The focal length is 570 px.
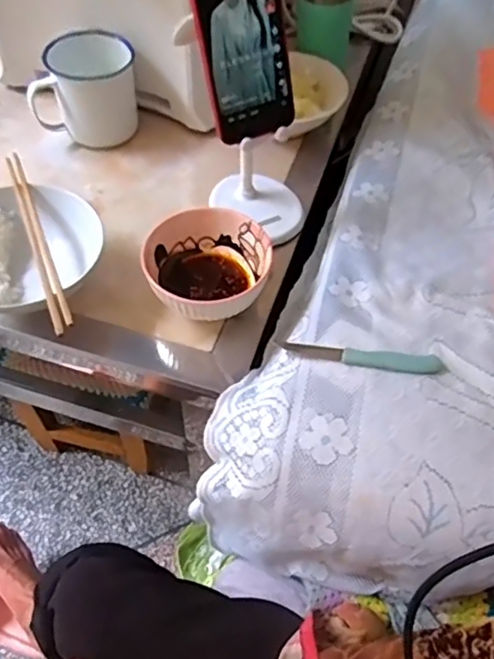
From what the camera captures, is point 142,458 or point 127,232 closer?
point 127,232

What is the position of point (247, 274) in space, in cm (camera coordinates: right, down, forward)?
(0.1, -5.2, 56.6)

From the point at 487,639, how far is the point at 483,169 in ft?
1.734

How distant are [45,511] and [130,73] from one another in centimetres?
69.7

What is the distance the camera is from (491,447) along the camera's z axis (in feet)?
1.469

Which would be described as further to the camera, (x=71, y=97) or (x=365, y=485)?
(x=71, y=97)

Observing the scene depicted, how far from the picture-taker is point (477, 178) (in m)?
0.680

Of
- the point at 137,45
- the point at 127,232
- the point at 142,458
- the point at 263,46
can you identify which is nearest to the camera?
the point at 263,46

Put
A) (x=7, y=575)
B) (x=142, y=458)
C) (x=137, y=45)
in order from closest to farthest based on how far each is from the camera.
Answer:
(x=137, y=45)
(x=7, y=575)
(x=142, y=458)

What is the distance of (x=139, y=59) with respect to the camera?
2.277 feet

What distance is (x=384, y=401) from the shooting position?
0.463 metres

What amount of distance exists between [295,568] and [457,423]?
0.198 meters

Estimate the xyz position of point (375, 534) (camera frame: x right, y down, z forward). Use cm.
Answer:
(10.2, 16.2, 43.7)

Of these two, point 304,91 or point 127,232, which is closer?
point 127,232

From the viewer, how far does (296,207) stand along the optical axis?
0.641 m

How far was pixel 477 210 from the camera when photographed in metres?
0.653

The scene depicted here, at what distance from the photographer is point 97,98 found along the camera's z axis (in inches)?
26.80

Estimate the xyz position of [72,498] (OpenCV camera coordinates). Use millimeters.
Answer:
(-306, 299, 973)

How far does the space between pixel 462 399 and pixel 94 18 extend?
1.857 feet

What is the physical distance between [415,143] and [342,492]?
456 millimetres

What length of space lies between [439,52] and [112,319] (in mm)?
567

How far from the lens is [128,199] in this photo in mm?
644

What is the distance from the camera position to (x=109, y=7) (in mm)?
662
